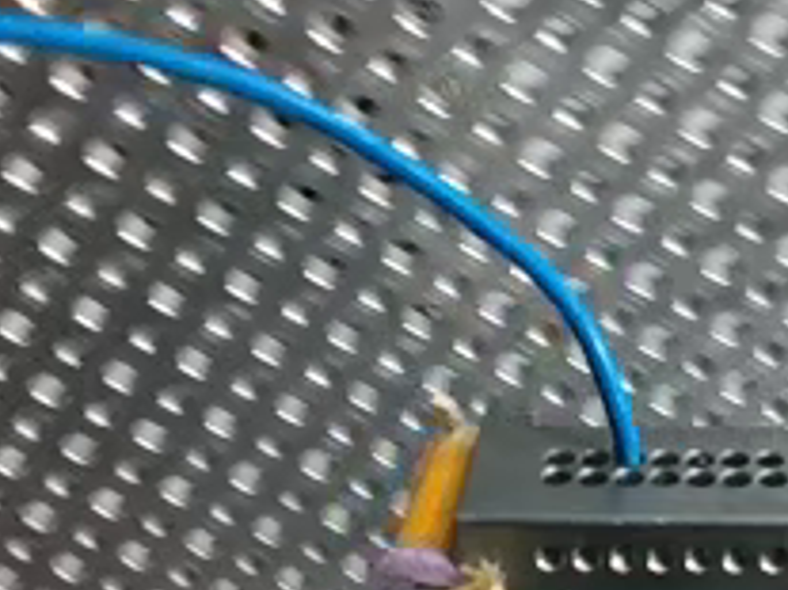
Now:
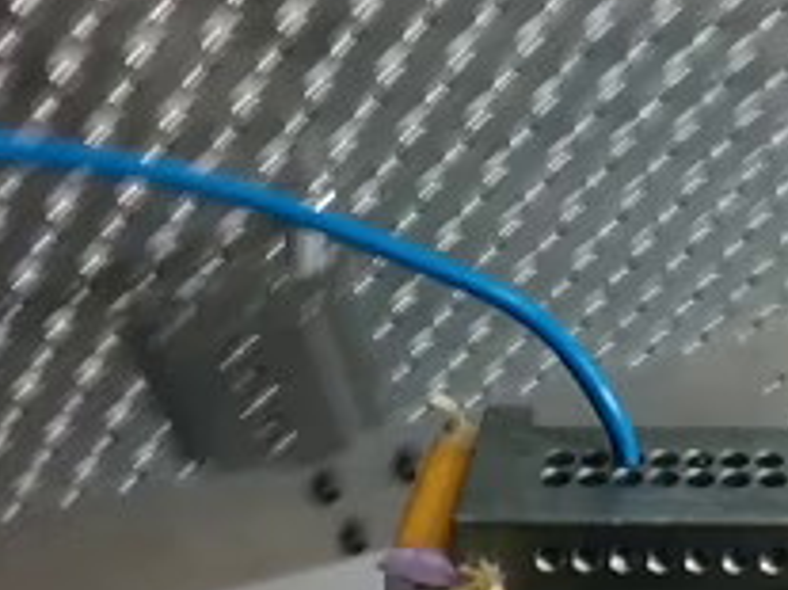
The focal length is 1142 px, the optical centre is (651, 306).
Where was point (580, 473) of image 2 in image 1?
on the gripper
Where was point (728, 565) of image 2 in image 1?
moved
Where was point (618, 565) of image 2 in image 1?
moved
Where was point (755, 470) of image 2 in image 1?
on the gripper
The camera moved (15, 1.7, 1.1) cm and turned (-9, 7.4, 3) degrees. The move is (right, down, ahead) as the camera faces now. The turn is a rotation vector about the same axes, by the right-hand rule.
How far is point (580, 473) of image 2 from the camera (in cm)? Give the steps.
Match in image 1: it moves with the camera, so can't triangulate
Estimated depth ≈ 11.6 cm
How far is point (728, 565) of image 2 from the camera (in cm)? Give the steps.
Match in image 1: it moved, so can't triangulate
Estimated depth ≈ 11.1 cm
